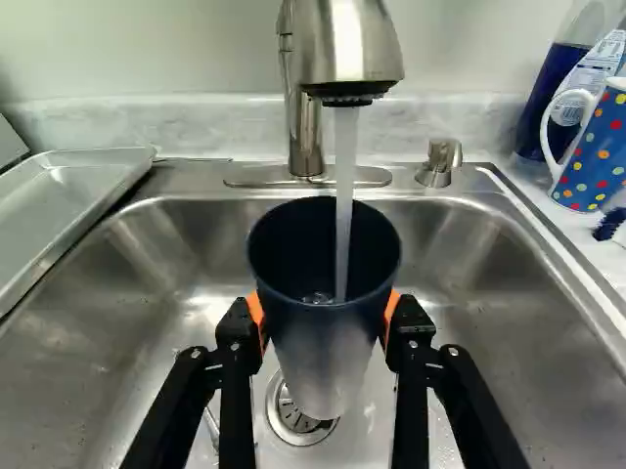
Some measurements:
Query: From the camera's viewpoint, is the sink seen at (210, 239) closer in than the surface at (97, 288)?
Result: no
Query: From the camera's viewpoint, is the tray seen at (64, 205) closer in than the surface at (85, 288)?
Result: no
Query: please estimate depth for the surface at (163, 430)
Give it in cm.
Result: 8.5 cm
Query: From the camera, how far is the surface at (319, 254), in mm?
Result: 153 mm
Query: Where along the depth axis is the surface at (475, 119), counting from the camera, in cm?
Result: 37.4 cm
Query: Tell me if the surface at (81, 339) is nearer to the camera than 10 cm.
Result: no
